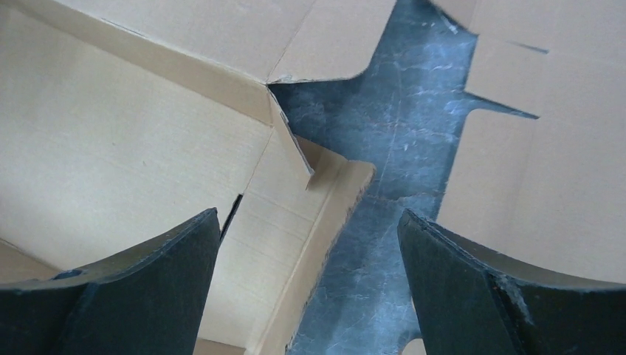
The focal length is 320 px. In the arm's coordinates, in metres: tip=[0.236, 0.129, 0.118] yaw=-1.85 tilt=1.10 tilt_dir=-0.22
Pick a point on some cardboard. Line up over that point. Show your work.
Cardboard: pixel (535, 196)
Going straight down, the gripper lands at: (324, 227)
Offset right in the image ~ 0.158 m
Offset up in the image ~ 0.021 m
Image right, in the arm's axes = (cos(yaw), sin(yaw)) = (cos(-1.85), sin(-1.85)) = (-0.276, -0.961)
Image up, in the arm's axes = (-sin(yaw), cos(yaw)) = (0.961, -0.276)
Move = offset right * image right + offset up * image up = 0.158 * (-0.276, -0.961) + 0.021 * (0.961, -0.276) = (-0.023, -0.158) m
Target = tip + move = (0.236, 0.129) + (-0.023, -0.158) = (0.213, -0.029) m
Length of the move = sqrt((-0.023)**2 + (-0.158)**2) = 0.160 m
Lined up already (within 0.02 m)? 0.160 >= 0.02, so no
